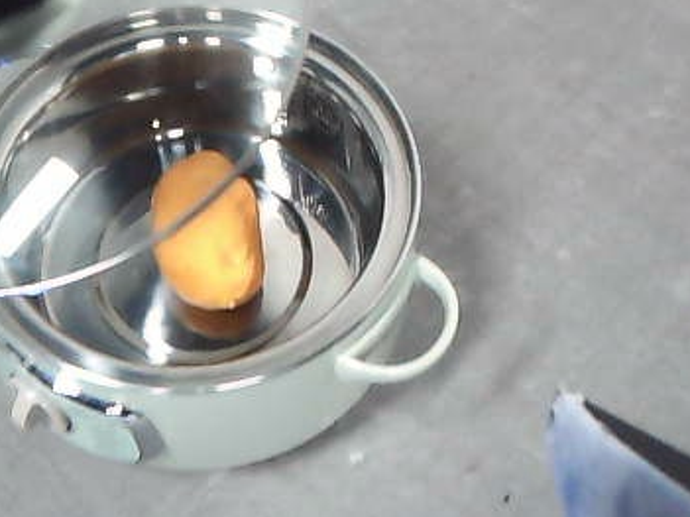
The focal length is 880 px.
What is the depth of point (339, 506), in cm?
50.4
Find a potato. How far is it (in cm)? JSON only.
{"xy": [205, 229], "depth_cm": 47.1}
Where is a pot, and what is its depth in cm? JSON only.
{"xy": [390, 124], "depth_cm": 46.9}
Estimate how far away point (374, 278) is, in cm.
43.1
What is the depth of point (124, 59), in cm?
51.6
